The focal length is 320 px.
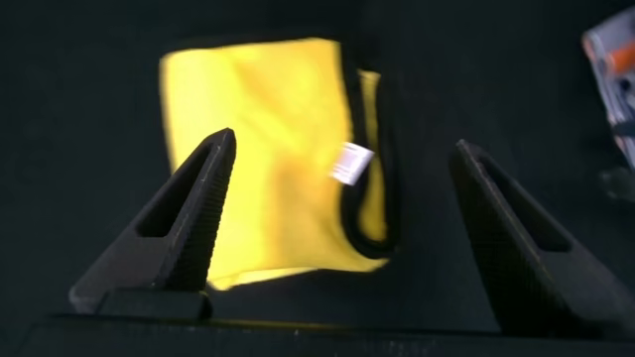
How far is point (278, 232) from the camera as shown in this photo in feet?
0.634

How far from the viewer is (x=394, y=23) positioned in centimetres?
25.4

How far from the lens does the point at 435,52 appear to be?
0.256 m

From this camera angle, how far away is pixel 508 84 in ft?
0.848

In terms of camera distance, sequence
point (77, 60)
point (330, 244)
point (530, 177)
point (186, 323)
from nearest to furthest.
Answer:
point (186, 323)
point (330, 244)
point (77, 60)
point (530, 177)

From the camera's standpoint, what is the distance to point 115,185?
0.223 meters

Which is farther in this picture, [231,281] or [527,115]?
[527,115]

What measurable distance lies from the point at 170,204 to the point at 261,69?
14.3cm

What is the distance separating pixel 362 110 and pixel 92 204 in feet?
0.643

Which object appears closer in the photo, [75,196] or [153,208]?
[153,208]

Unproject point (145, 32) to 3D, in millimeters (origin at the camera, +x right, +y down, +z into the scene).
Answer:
(-121, -106, 232)

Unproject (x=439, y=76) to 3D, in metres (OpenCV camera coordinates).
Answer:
(0.102, -0.080, 0.254)

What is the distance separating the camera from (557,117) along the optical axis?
0.853 feet

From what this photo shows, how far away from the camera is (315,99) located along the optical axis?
20.9cm

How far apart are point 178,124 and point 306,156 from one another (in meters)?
0.085

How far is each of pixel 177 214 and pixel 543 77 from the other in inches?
11.89

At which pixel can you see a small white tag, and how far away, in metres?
(349, 163), 0.201 metres

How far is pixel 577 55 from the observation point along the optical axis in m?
0.265
